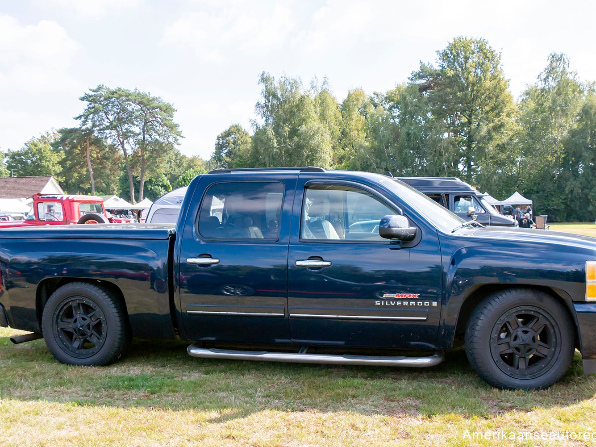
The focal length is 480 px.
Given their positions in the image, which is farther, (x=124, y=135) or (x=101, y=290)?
(x=124, y=135)

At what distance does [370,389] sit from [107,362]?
2522 mm

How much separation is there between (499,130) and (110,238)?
49411 millimetres

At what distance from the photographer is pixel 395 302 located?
3.87 m

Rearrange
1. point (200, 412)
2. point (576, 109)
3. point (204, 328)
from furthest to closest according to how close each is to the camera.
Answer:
point (576, 109), point (204, 328), point (200, 412)

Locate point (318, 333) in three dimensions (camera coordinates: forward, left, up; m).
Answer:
(4.08, -0.18, -0.93)

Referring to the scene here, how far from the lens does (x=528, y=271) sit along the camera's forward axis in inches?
143

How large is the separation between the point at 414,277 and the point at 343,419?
3.99ft

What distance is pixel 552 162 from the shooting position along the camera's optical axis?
1882 inches

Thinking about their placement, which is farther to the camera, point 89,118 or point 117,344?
point 89,118

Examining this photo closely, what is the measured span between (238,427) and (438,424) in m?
1.36

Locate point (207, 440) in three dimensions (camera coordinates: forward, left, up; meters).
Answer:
(3.12, 0.58, -1.39)

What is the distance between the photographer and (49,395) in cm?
400

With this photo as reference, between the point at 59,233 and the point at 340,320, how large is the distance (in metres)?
2.86

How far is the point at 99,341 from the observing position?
466 cm

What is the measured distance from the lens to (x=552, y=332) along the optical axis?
3662 millimetres

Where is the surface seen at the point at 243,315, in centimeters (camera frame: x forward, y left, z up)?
(420, 48, -80)

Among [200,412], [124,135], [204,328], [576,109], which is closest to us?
[200,412]

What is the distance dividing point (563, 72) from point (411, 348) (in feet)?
172

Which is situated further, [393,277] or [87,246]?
[87,246]

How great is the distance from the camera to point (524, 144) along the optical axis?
4757 centimetres

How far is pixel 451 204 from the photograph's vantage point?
14.1m

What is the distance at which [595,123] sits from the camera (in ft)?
147
